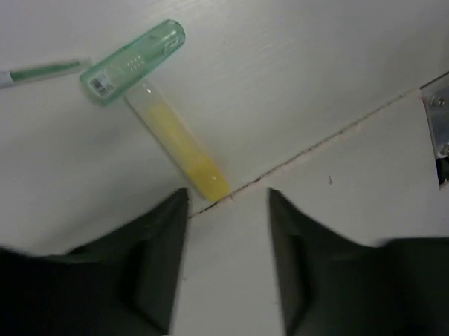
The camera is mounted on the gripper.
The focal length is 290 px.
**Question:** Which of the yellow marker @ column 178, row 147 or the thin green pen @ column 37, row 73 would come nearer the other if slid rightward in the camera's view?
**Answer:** the thin green pen

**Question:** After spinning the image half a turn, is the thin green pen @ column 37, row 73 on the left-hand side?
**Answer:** no

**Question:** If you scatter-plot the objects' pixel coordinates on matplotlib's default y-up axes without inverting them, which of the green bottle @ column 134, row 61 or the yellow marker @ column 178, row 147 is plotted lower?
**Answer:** the green bottle

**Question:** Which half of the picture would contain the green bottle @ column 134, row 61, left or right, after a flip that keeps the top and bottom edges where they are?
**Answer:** right

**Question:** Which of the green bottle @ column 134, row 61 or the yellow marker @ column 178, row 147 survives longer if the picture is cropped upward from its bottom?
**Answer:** the green bottle

